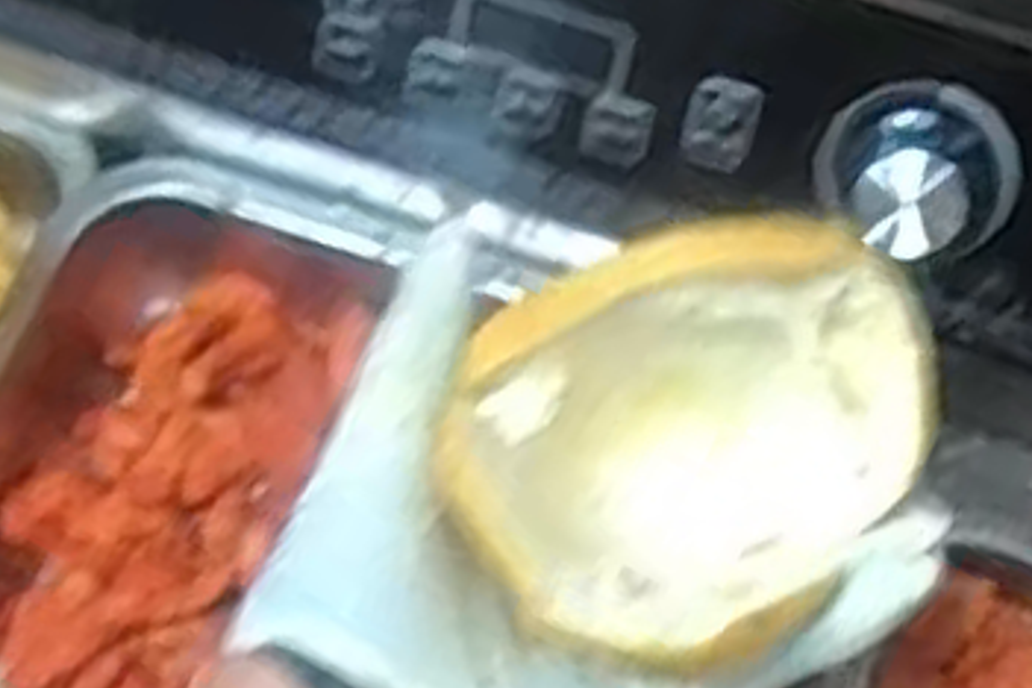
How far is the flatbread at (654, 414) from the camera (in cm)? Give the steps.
Opposite edges: (431, 433), (935, 433)
Actual size ≈ 11.3 cm
Size in the image = 935 − 431 = 504 px
Focal length ≈ 1910 px
Distance from the camera = focal length × actual size ÷ size in the image = 1910 × 11.3 ÷ 504 = 42.8 cm
